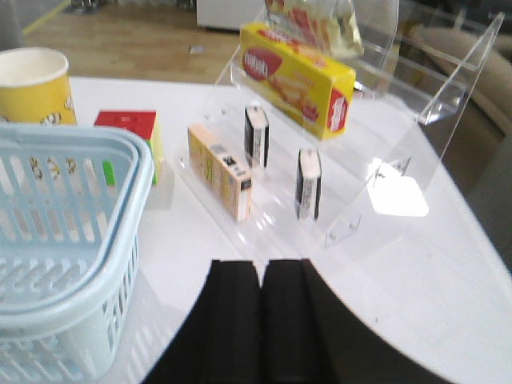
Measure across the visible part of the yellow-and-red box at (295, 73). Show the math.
True span ≈ 8.7 cm
Endpoints: (278, 106), (310, 46)
Span in the image = sqrt((310 - 278)^2 + (106 - 46)^2) = 68 px
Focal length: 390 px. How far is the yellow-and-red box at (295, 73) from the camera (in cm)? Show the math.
Depth = focal length * true span / span in the image = 390 * 8.7 / 68 = 49.9 cm
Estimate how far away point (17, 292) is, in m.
0.461
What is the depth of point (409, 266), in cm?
53.8
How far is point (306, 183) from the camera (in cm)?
44.2
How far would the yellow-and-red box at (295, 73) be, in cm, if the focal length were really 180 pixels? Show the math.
Depth = focal length * true span / span in the image = 180 * 8.7 / 68 = 23.0 cm
